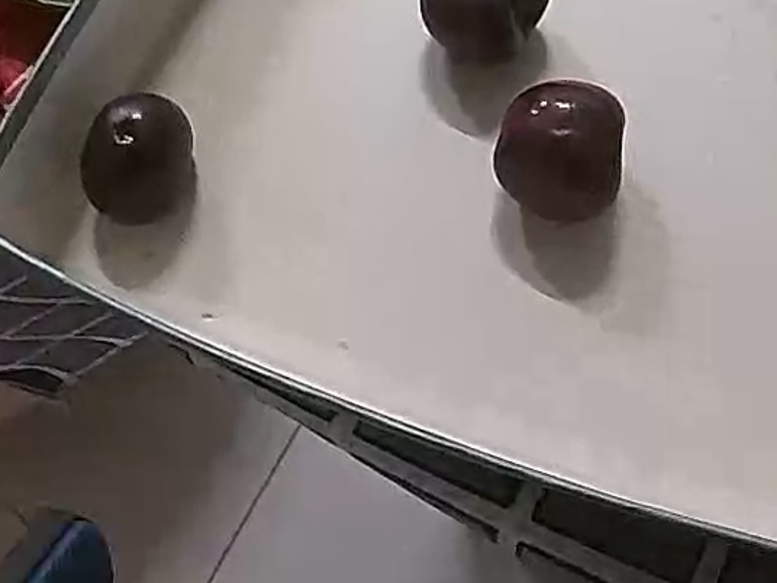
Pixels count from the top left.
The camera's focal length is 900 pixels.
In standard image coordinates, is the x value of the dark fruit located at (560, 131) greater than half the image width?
yes
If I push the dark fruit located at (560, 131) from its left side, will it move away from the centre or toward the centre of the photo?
away from the centre
